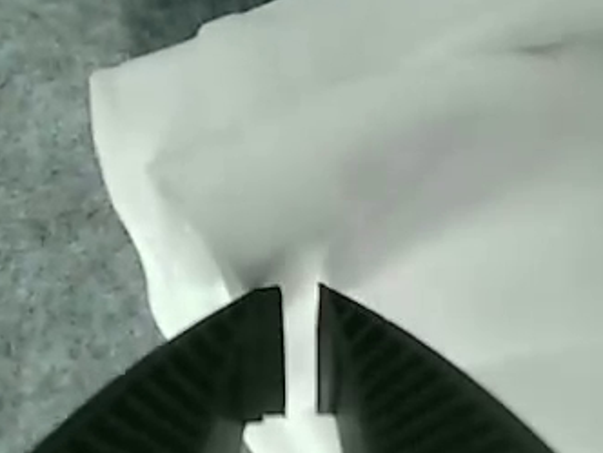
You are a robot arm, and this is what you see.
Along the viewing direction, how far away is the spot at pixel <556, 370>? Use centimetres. I'd estimate 15.4 centimetres.
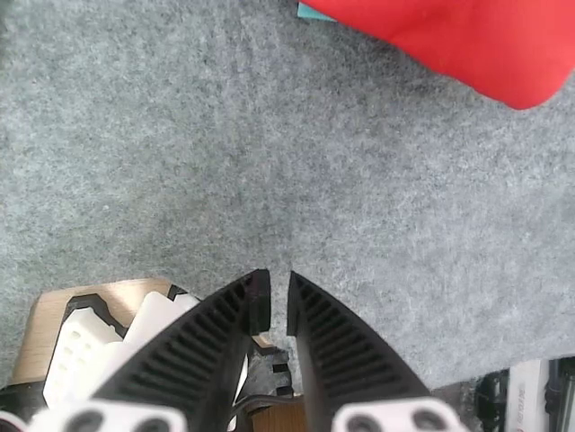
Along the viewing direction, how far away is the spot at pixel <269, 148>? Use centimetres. I'd estimate 20.3 centimetres.
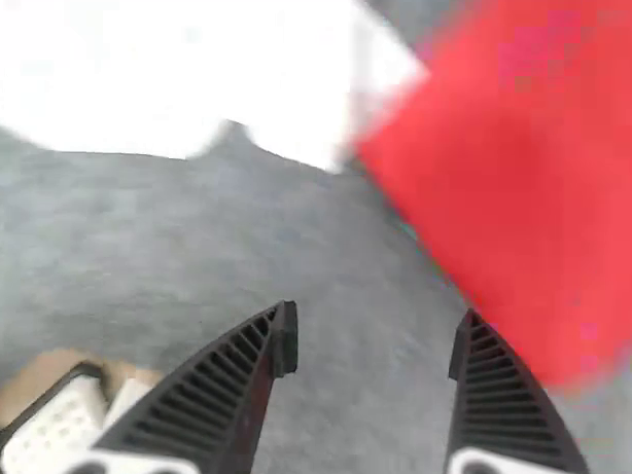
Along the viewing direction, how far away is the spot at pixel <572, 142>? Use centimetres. I'd estimate 18.5 centimetres.
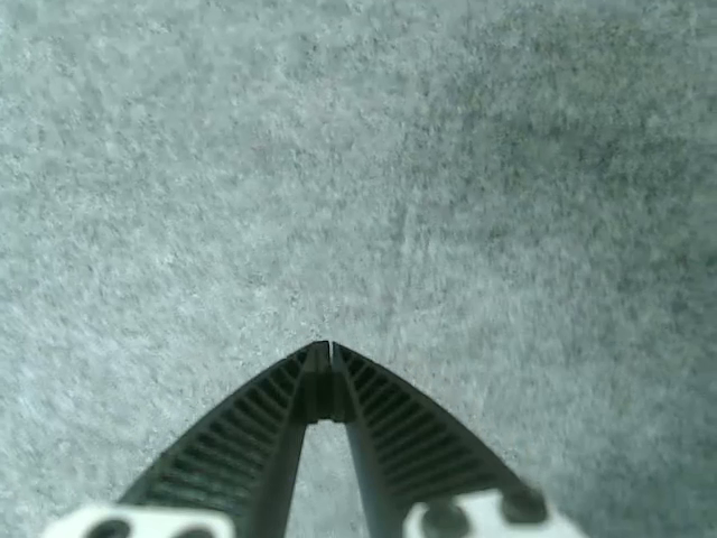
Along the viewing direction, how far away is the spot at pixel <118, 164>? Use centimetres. I'd estimate 23.6 centimetres.
